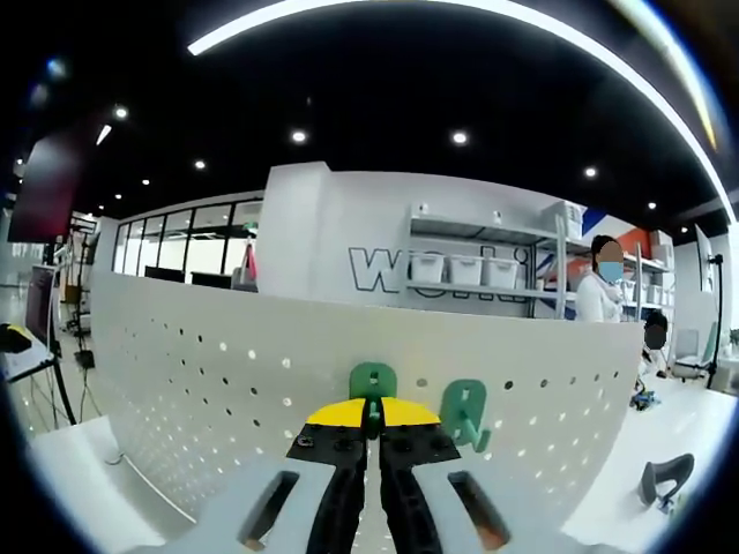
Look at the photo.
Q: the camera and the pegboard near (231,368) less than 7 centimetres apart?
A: no
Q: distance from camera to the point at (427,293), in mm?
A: roughly 2519 millimetres
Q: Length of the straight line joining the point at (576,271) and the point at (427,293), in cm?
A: roughly 193.0 centimetres
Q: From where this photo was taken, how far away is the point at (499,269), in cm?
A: roughly 186.3 centimetres
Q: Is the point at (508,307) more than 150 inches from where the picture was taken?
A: no
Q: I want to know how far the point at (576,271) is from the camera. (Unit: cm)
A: roughly 218.9 centimetres
